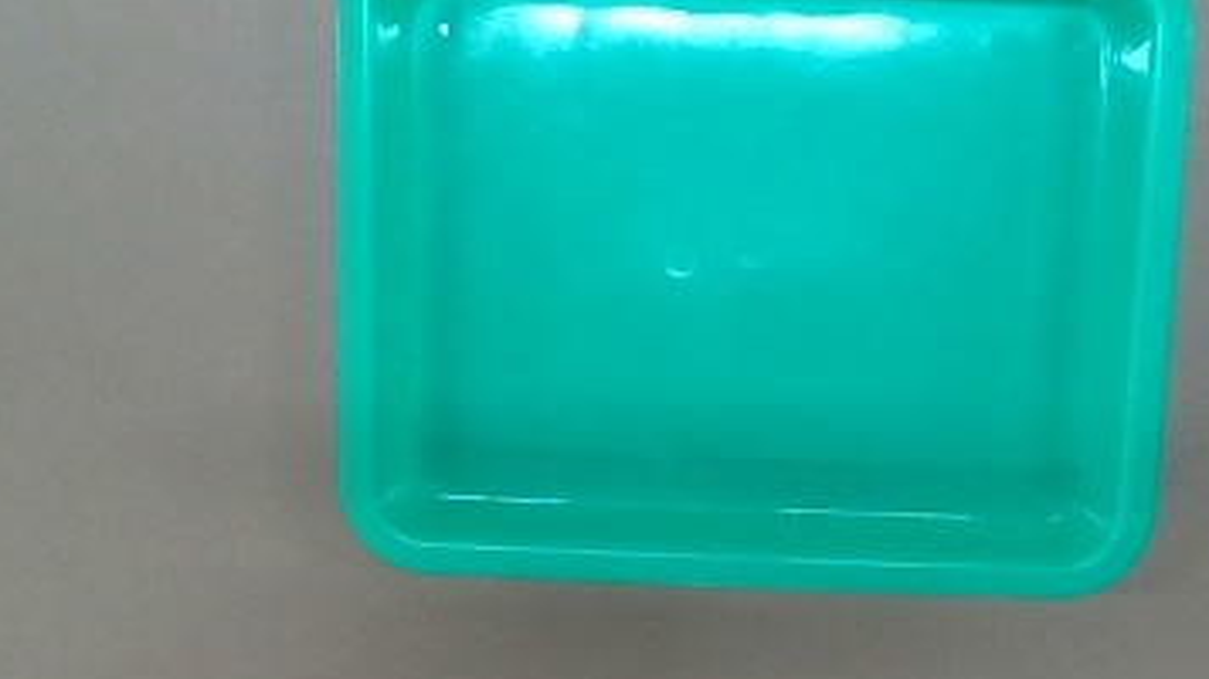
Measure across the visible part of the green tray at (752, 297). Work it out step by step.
Physical size ~ 33.4 cm
Edges: (338, 237), (1176, 273)
Apparent size = sqrt((1176 - 338)**2 + (273 - 237)**2) = 839 px
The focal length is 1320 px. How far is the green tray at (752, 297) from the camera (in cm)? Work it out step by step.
Depth = focal length * physical size / apparent size = 1320 * 33.4 / 839 = 52.5 cm
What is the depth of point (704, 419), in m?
0.560
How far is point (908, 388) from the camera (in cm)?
55.5
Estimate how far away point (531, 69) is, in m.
0.542
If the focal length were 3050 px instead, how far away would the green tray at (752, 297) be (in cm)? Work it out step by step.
Depth = focal length * physical size / apparent size = 3050 * 33.4 / 839 = 121.4 cm
